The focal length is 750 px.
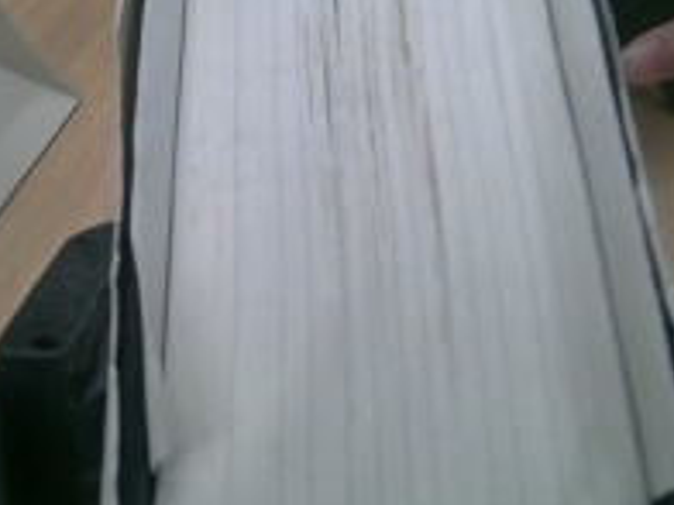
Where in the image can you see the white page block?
[379, 249]

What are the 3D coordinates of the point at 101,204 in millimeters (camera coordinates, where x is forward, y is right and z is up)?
(286, -93, 19)

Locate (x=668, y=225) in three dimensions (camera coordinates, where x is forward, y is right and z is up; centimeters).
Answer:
(31.0, 12.9, 1.1)

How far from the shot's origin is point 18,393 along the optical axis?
73 mm

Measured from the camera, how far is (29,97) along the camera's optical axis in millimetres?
301

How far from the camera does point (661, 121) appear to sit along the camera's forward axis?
332 millimetres

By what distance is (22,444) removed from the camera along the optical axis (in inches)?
2.92

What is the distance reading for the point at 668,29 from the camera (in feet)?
0.80

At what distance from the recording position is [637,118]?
1.088ft

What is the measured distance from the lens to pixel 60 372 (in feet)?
0.24

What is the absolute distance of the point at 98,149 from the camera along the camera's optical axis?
29.6 cm
